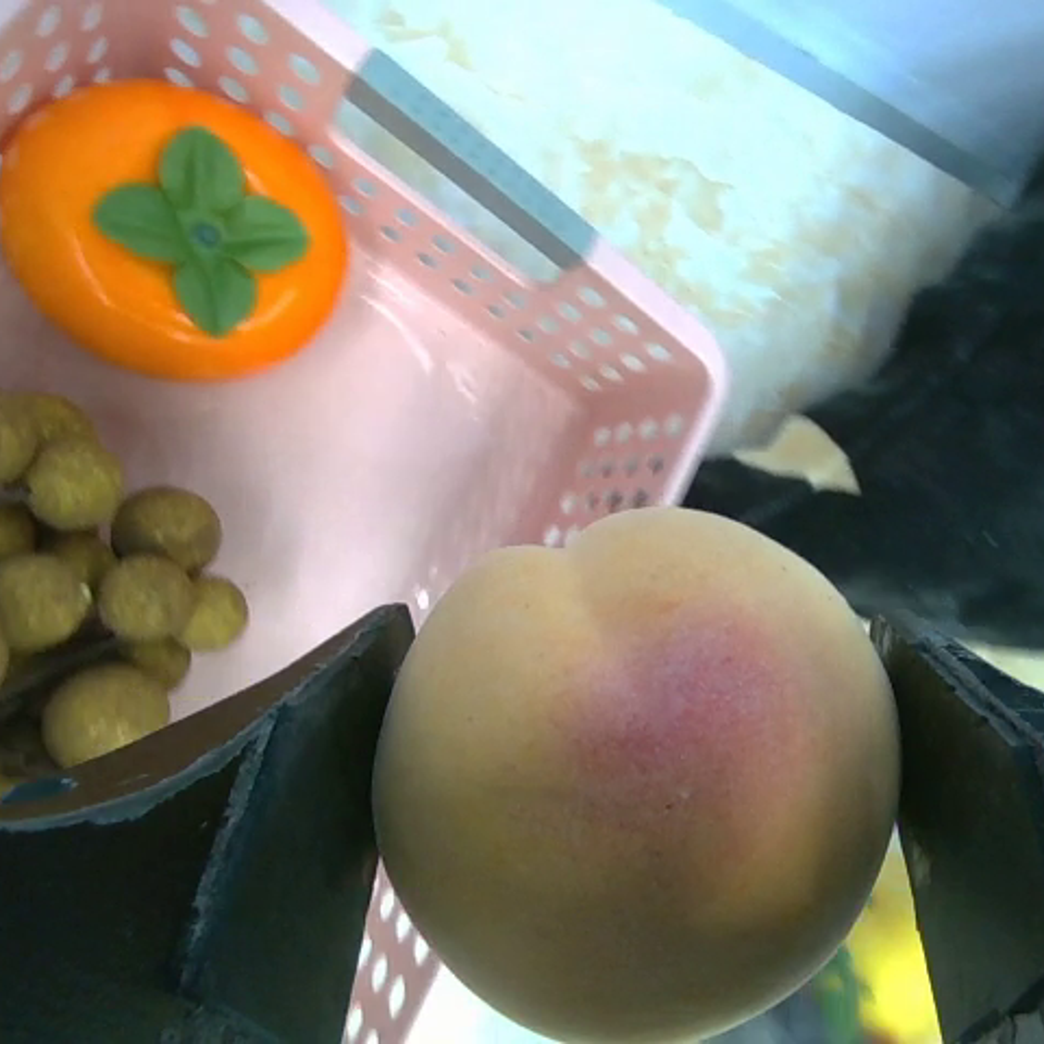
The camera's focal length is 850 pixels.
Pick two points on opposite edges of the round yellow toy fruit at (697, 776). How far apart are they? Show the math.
True size ≈ 6.9 cm
Edges: (375, 776), (897, 776)
Size in pixels = 897 - 375 = 522 px
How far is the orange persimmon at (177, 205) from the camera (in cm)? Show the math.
True size ≈ 7.8 cm
Edges: (124, 367), (214, 96)
Size in pixels = √((214 - 124)² + (367 - 96)²) = 286 px
Depth = focal length · true size / size in pixels = 850 · 7.8 / 286 = 23.2 cm
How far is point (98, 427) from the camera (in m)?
0.259
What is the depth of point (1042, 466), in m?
0.308
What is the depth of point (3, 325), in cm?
24.7
